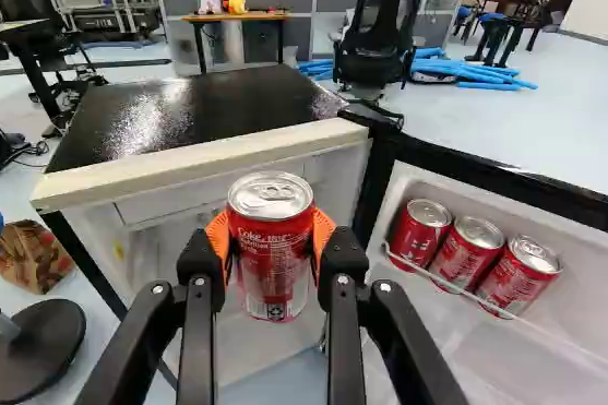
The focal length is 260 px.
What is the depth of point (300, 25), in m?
3.071
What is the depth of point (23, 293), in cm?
101.8
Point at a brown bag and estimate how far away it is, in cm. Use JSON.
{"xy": [30, 257], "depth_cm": 94.9}
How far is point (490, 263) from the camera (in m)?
0.321
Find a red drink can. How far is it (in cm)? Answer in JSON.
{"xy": [270, 202], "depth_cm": 17.0}
